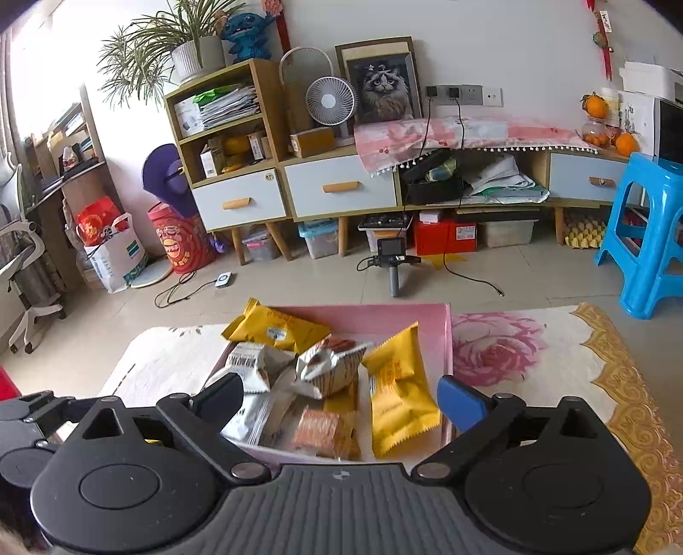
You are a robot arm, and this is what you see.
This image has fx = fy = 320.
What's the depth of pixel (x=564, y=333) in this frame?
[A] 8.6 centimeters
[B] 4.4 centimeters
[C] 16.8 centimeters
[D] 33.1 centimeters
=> [D]
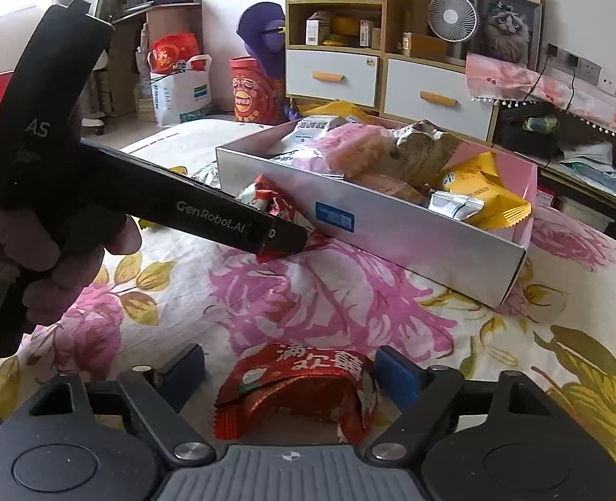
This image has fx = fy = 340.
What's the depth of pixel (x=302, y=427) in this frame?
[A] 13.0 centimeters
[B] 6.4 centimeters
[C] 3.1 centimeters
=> [A]
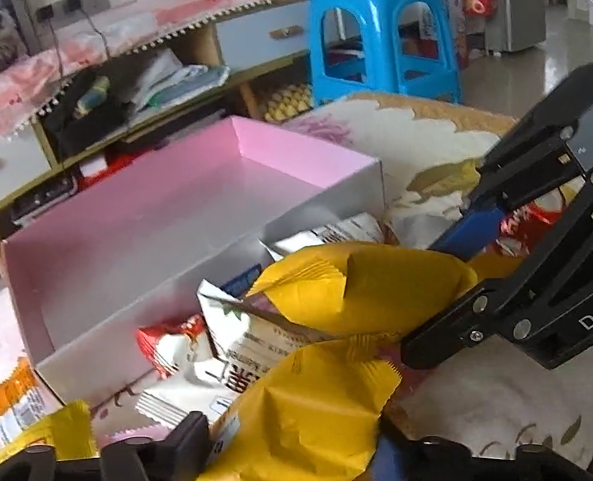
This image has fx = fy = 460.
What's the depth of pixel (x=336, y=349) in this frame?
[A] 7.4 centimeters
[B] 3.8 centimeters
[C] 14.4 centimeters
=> [C]
